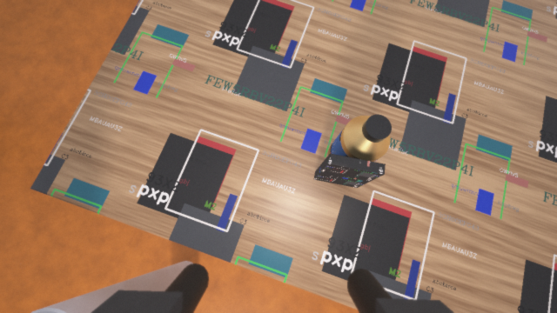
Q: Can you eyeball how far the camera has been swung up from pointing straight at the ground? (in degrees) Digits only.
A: 15
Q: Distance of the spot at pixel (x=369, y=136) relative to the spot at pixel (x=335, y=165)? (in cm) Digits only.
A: 5.1
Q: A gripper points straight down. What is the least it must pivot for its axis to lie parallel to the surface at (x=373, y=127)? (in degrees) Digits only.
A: 90
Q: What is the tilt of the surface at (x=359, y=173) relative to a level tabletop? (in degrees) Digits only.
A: 89
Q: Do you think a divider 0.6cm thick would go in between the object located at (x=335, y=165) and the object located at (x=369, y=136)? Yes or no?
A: no
